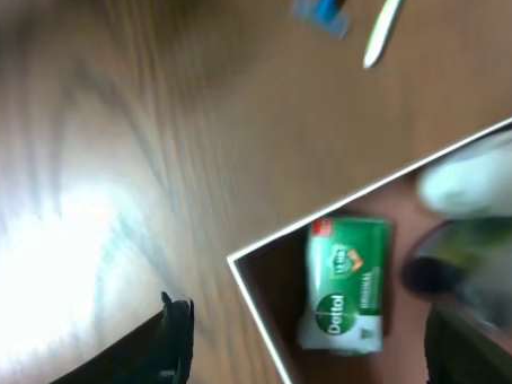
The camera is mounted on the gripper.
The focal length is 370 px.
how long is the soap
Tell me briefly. Roughly 88 millimeters at its longest.
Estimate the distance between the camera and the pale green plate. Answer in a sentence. The camera can't see the pale green plate from here.
